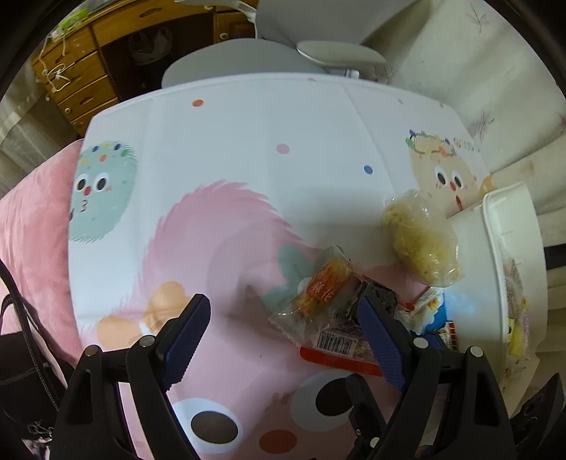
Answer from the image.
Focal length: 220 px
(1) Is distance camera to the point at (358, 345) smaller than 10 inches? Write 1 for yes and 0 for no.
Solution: 1
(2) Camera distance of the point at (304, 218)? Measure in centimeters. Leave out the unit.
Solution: 18.4
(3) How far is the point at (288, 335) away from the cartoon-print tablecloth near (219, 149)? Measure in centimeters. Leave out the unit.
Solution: 17.5
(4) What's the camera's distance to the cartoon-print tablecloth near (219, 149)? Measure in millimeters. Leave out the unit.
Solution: 187
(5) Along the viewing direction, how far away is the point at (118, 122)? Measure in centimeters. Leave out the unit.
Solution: 17.7
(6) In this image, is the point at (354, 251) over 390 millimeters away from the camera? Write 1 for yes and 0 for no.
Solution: 0
